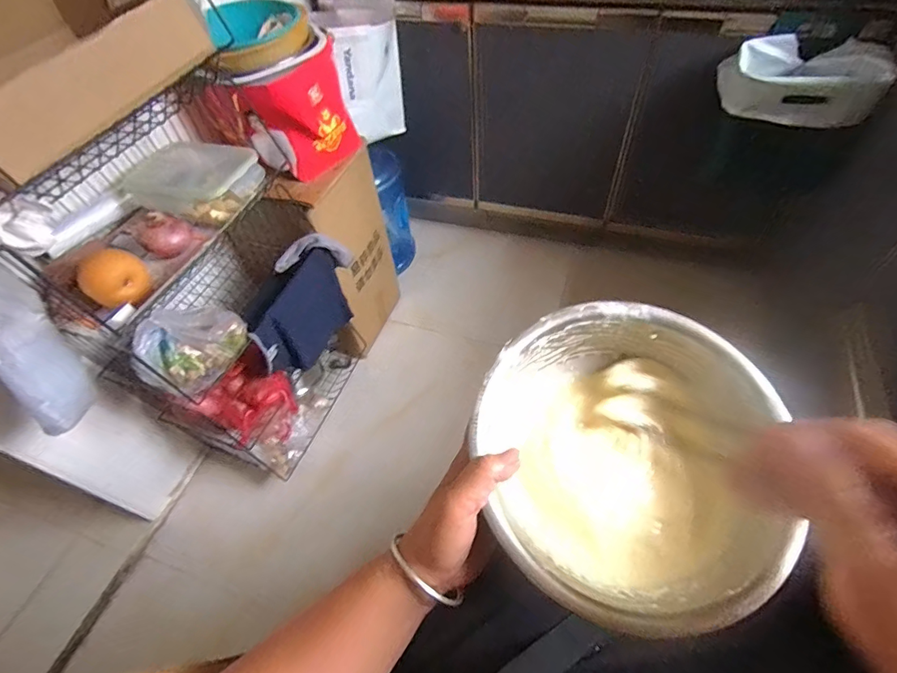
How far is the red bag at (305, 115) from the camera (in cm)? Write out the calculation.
Opposite edges: (317, 29), (302, 181)
Actual span ≈ 28.5 cm
Span in the image = √((317 − 302)² + (181 − 29)²) = 153 px
Focal length ≈ 450 px
Depth = focal length × actual span / span in the image = 450 × 28.5 / 153 = 83.8 cm
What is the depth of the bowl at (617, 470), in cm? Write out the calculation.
Opposite edges: (470, 419), (791, 419)
Actual span ≈ 23.5 cm
Span in the image = 791 − 470 = 321 px
Depth = focal length × actual span / span in the image = 450 × 23.5 / 321 = 32.9 cm
